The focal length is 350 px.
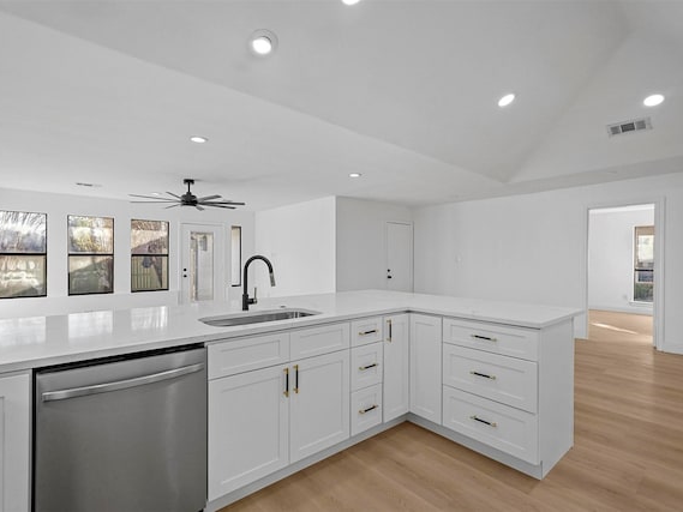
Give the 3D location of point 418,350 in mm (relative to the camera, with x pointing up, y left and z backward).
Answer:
(-669, -542, -2462)

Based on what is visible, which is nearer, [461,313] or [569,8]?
[461,313]

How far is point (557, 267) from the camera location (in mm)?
5495

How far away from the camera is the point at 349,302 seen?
2655 millimetres

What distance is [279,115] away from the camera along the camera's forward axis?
2775 millimetres

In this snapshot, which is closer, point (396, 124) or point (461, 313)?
point (461, 313)

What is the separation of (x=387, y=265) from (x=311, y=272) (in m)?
1.52

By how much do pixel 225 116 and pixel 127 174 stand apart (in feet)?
8.18

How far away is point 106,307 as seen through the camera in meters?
6.19

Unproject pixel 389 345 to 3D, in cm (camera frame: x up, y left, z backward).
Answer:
(-62, -33, -239)

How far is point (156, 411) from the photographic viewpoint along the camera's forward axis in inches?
57.4

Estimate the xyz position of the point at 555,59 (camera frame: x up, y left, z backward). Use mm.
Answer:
(1741, -1888, -3094)

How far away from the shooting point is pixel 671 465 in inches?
81.1

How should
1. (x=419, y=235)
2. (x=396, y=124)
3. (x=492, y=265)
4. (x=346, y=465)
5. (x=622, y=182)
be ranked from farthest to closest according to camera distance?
(x=419, y=235), (x=492, y=265), (x=622, y=182), (x=396, y=124), (x=346, y=465)

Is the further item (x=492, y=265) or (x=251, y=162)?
(x=492, y=265)

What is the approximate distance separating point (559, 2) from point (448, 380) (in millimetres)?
2820

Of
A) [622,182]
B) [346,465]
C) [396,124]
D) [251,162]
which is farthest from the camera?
[622,182]

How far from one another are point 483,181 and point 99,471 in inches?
201

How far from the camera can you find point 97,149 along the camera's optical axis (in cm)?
345

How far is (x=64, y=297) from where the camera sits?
5838 millimetres

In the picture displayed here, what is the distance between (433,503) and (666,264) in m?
4.87

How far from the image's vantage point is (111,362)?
4.48 feet

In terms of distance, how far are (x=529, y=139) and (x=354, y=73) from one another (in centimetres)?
278
